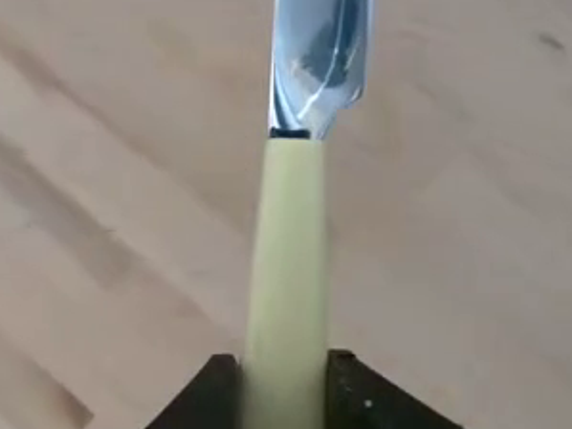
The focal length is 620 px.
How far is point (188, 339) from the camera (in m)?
0.347
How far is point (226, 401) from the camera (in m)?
0.085
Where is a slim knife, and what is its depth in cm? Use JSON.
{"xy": [289, 290], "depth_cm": 10.1}
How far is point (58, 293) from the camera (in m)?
0.367
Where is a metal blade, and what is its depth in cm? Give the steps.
Pixel: (328, 18)
Opposite edges: (272, 28), (369, 34)
Size in pixels = √((369 − 272)² + (34 − 28)²) = 97 px
True size ≈ 1.6 cm
Distance = focal length × true size ÷ size in pixels = 620 × 1.6 ÷ 97 = 10.2 cm
